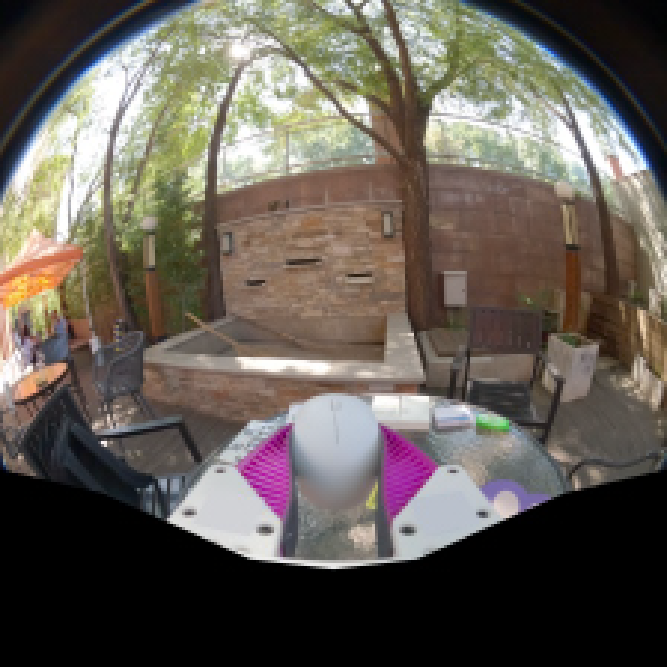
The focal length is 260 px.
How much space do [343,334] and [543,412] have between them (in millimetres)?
2582

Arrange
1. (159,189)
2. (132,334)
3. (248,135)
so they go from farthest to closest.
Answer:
(248,135) → (159,189) → (132,334)

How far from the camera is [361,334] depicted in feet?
11.150

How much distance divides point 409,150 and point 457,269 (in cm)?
167.0

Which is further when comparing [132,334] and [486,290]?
[486,290]

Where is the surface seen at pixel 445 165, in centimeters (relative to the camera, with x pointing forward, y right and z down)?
(274.8, 150.9, -227.3)

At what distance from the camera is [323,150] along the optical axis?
3.007m

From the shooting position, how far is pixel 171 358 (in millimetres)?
2045

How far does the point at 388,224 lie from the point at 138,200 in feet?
11.248

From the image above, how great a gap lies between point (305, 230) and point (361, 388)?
2432 mm

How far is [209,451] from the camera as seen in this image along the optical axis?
60.39 inches

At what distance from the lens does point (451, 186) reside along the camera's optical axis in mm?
2825

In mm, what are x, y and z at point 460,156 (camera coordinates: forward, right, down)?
(2647, 1744, -2440)

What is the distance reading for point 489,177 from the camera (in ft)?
8.635

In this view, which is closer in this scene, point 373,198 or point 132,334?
point 132,334

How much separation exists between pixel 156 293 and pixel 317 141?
310.8cm

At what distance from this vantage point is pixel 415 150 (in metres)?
2.407

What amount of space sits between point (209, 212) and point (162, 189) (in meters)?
0.881

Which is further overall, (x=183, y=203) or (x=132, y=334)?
(x=183, y=203)

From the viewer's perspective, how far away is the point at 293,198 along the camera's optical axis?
327.7 cm

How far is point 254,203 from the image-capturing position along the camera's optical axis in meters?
3.410

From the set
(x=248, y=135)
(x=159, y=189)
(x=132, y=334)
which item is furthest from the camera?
(x=248, y=135)

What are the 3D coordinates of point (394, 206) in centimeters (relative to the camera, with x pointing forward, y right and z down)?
(287.9, 74.3, -154.3)
